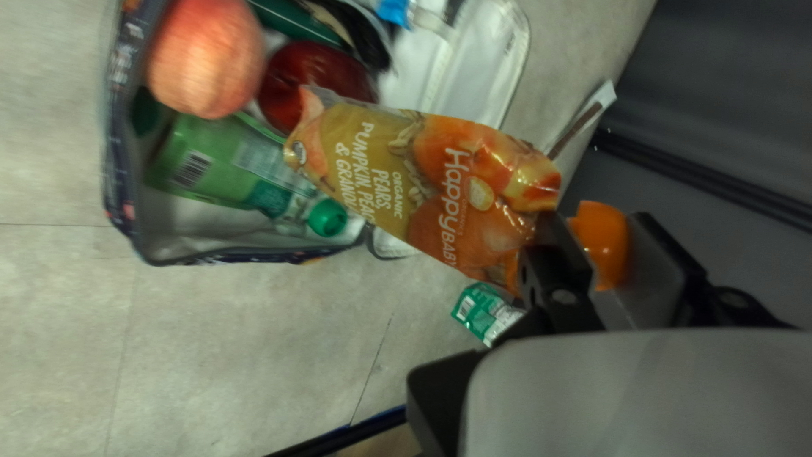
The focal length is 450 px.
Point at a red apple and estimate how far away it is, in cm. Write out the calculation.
Pixel: (314, 70)
Opposite edges: (257, 100), (359, 62)
Size in pixels = √((359 − 257)² + (100 − 62)²) = 109 px
True size ≈ 7.6 cm
Depth = focal length × true size ÷ size in pixels = 450 × 7.6 ÷ 109 = 31.4 cm
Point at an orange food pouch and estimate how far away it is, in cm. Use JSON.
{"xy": [419, 184], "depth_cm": 17.7}
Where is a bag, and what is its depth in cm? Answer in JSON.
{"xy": [121, 190], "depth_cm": 23.8}
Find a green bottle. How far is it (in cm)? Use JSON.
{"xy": [222, 165], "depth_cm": 31.7}
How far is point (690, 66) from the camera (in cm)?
69.1
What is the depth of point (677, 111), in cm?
69.9
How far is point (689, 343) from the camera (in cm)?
8.0
